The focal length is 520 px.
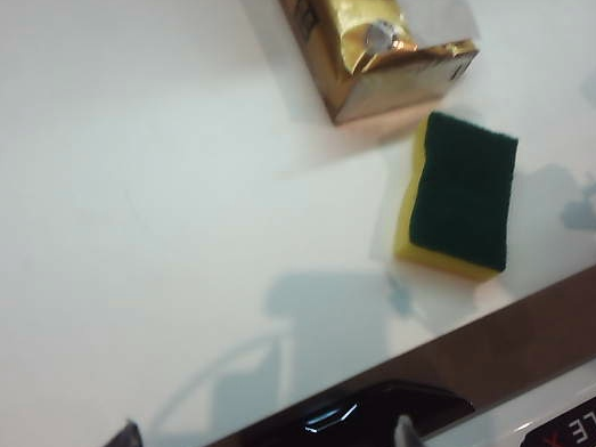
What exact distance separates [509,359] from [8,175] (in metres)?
0.343

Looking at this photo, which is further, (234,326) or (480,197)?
(480,197)

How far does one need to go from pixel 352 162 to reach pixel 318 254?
0.075 meters

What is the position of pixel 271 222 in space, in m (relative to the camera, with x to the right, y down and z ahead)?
(-0.017, 0.000, 0.346)

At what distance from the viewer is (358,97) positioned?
35.4 cm

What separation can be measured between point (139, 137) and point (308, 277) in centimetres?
14.4

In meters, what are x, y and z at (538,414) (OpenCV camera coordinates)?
(0.161, 0.128, 0.339)

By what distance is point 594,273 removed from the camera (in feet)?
1.252

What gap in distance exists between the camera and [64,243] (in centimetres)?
31.7

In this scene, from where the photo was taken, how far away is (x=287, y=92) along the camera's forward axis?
0.380 meters

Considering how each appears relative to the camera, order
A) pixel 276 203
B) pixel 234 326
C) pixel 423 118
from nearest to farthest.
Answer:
1. pixel 234 326
2. pixel 276 203
3. pixel 423 118

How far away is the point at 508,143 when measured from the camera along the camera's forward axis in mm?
368

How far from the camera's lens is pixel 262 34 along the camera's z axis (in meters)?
0.392

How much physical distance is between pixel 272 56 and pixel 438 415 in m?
0.276

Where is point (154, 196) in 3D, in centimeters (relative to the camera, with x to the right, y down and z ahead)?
(-9.2, -1.7, 33.6)

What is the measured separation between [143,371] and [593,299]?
31.7 cm

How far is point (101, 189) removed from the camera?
0.331 m

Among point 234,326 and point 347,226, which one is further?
point 347,226

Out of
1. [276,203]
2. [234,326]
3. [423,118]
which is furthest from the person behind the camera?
[423,118]

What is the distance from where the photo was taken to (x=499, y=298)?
360 millimetres

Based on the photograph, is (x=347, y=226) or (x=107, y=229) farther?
(x=347, y=226)

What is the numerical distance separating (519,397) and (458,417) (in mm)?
47

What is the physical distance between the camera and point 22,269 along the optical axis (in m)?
0.308
